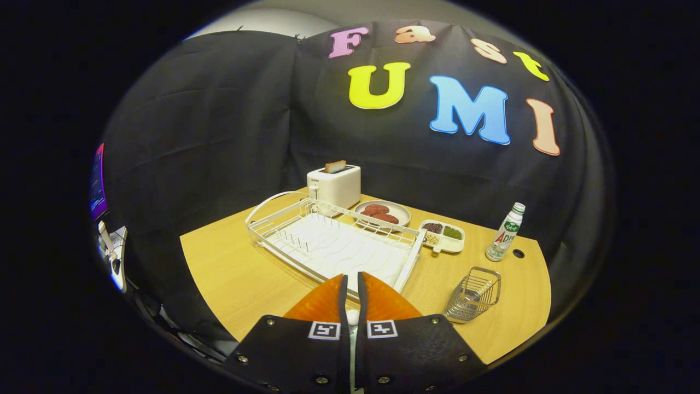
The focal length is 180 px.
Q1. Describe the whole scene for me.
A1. A wide fisheye view shows a wooden table with a toaster, a white dish rack, a plate of food, a divided dish, a wire basket and a bottle on it. Behind it hangs a dark cloth with colourful letters, and a gripper with orange fingers is at the bottom.

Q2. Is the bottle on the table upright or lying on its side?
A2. It's upright.

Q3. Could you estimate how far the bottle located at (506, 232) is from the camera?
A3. about 34.2cm

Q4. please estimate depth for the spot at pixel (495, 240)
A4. about 38.4cm

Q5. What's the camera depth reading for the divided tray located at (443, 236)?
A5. about 49.3cm

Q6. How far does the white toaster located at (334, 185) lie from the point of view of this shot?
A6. about 57.2cm

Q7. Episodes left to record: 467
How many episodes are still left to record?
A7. 467 episodes

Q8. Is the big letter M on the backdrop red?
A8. No, the M is blue.

